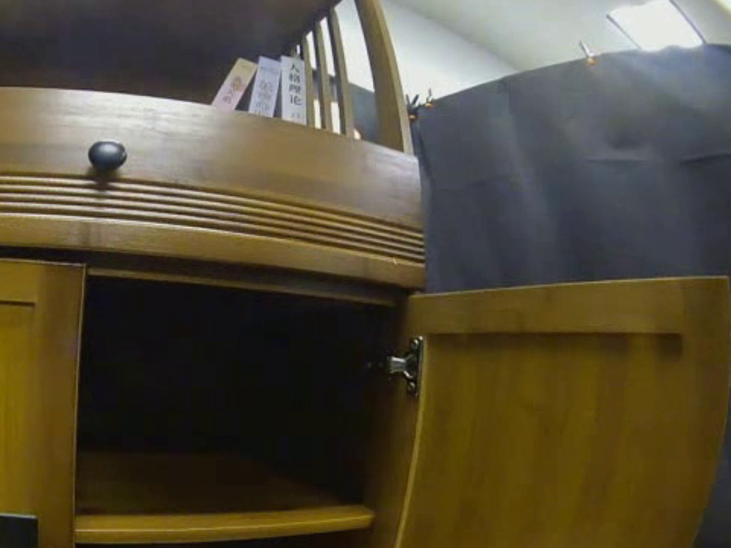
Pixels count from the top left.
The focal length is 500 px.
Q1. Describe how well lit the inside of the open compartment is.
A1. Very dark, mostly in shadow.

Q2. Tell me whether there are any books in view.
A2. Yes, a few books stand on the upper shelf.

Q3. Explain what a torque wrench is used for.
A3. It is used to tighten bolts or nuts to a specific torque.

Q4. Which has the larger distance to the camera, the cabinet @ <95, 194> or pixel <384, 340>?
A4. pixel <384, 340>

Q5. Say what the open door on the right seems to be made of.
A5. Brown wood.

